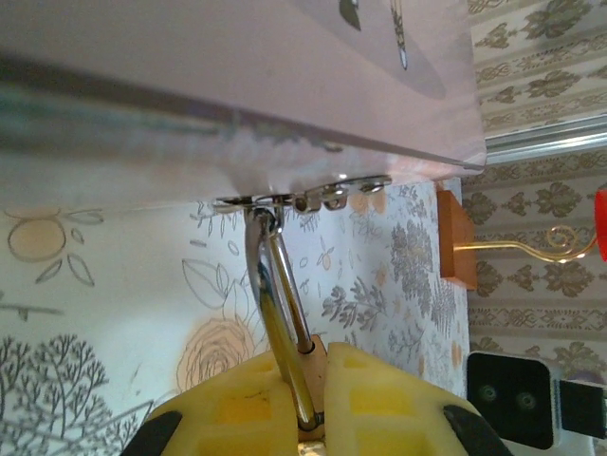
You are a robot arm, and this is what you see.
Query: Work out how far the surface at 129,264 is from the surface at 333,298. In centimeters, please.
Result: about 14 cm
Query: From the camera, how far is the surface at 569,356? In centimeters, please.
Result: about 60 cm
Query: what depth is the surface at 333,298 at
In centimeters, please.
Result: about 22 cm
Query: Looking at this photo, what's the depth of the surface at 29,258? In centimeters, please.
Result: about 9 cm
